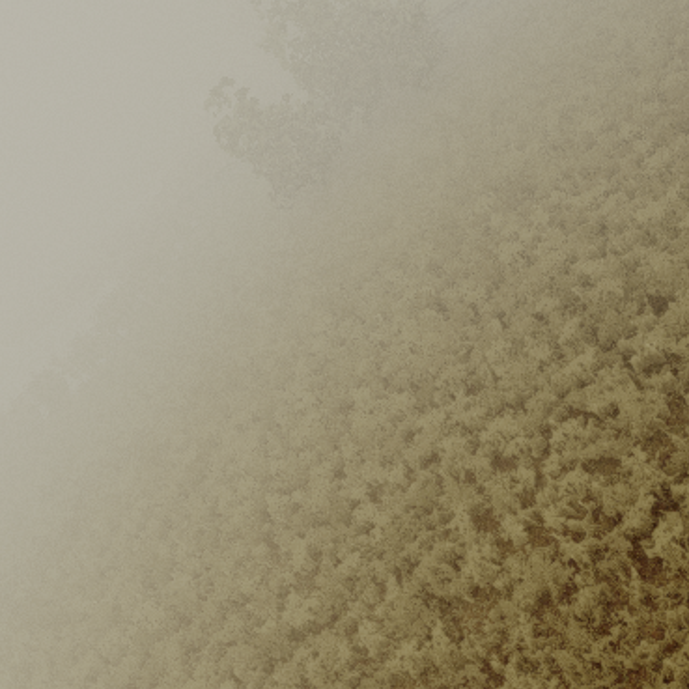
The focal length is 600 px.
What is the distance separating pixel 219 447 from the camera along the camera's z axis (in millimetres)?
16440

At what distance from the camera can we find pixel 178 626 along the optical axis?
12367 millimetres

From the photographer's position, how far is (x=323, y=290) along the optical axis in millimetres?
19954

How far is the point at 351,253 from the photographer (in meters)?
20.3

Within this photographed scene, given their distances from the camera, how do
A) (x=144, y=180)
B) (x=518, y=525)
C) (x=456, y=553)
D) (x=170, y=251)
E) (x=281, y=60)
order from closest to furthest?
(x=518, y=525)
(x=456, y=553)
(x=281, y=60)
(x=170, y=251)
(x=144, y=180)

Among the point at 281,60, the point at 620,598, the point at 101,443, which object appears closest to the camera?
the point at 620,598

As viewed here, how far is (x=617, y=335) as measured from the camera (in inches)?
401

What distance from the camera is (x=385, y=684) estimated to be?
8.09 m

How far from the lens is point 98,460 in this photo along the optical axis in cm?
2213

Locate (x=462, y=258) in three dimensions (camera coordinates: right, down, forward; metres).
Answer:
(3.06, -2.11, 15.63)

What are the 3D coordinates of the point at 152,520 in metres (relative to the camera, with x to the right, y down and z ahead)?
(-5.04, 4.69, 15.66)

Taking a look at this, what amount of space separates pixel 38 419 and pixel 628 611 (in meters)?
32.6

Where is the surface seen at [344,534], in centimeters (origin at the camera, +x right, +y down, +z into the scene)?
(0, 372, 1119)

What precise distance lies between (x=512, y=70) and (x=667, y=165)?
37.1ft

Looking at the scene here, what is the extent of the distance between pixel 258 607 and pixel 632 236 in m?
10.0

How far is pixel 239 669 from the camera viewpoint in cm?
985

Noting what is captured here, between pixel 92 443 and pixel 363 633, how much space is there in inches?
721

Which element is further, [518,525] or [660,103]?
[660,103]

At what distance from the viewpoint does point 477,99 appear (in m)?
24.1

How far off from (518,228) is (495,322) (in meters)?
3.70

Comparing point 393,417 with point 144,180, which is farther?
point 144,180
